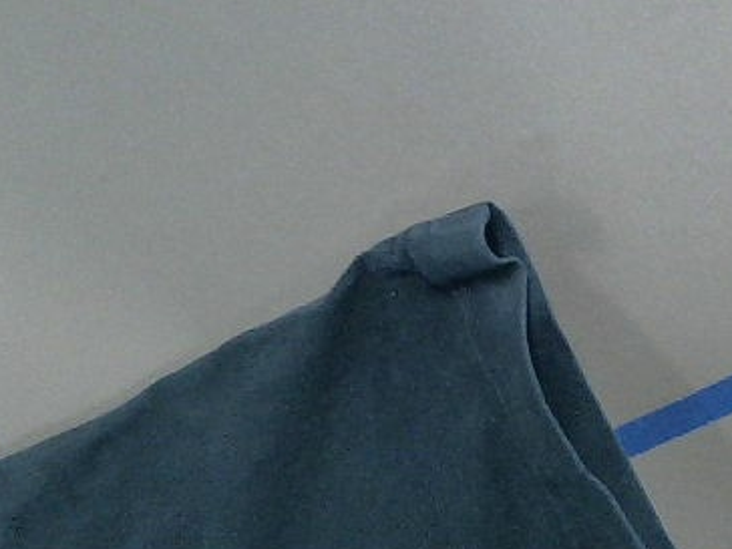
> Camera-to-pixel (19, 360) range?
Approx. 11.5 in
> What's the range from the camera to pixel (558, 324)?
Approx. 9.5 in
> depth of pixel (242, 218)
Approx. 10.6 in
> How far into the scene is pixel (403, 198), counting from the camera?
Approx. 10.1 in
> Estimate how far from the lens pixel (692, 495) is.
Approx. 9.8 in
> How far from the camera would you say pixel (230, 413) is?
Approx. 10.6 in
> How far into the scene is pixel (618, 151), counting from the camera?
Approx. 9.5 in
